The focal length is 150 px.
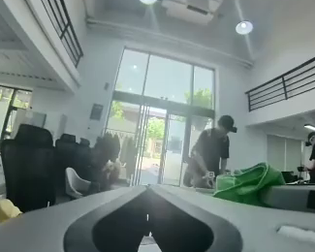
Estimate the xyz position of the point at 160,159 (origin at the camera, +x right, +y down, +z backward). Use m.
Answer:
(0.085, 0.939, -4.077)

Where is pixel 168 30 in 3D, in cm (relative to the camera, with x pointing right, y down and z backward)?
(39.2, -312.5, -421.7)

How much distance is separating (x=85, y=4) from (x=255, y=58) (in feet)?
19.415

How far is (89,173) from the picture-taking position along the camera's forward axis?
2.995 m

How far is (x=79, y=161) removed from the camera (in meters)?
2.820

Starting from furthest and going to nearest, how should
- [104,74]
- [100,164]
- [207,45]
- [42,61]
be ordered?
[207,45]
[104,74]
[100,164]
[42,61]

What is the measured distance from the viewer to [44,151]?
1.032 m

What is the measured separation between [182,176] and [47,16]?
4728 millimetres

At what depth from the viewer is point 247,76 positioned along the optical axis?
4.836 meters

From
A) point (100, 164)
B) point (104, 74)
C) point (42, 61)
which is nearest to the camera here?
point (42, 61)

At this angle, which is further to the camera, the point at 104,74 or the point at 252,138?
the point at 252,138

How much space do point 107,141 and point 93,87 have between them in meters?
1.568

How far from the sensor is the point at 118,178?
3.663 metres

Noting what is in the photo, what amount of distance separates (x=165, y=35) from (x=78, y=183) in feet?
14.677

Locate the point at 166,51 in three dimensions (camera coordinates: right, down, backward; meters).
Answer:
(0.316, -2.459, -4.489)

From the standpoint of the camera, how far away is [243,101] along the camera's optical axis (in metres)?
4.742

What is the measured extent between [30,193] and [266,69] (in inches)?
235.83

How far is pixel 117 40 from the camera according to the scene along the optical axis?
414.7cm

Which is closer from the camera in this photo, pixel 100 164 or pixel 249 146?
pixel 100 164

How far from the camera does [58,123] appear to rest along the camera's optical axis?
3153 mm

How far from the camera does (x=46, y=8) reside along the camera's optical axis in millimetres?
1667

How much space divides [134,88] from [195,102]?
6.530 feet
